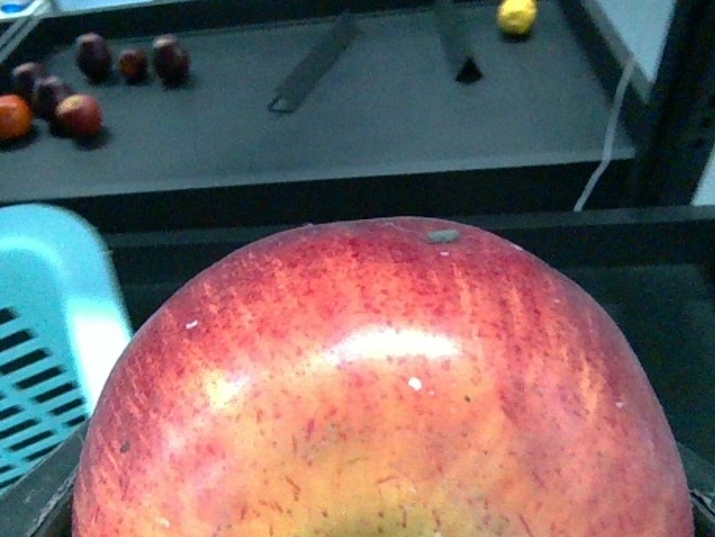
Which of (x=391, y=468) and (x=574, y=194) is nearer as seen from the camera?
(x=391, y=468)

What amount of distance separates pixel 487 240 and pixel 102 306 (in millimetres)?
152

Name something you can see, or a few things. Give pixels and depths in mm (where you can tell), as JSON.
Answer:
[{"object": "red apple", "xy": [387, 454], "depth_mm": 55}, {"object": "dark tabletop", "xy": [348, 135]}]

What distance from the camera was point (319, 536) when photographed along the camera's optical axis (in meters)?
0.05

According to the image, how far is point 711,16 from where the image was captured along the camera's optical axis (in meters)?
0.62

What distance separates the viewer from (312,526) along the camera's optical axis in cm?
5.4

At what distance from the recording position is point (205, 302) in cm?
6.3

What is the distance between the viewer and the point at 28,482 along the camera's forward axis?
0.07 metres

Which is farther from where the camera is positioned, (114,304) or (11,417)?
(11,417)

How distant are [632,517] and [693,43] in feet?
2.32

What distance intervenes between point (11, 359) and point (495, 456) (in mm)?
245

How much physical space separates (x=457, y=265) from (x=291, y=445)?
0.082 feet

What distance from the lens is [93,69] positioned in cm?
126.9

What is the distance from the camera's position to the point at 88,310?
0.620 feet

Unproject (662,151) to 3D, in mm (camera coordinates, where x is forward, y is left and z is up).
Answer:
(732, -345, 133)

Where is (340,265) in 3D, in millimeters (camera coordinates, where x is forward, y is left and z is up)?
(64, 2, 0)

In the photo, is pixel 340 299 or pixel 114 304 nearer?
pixel 340 299

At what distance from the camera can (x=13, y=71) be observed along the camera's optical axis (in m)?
1.27
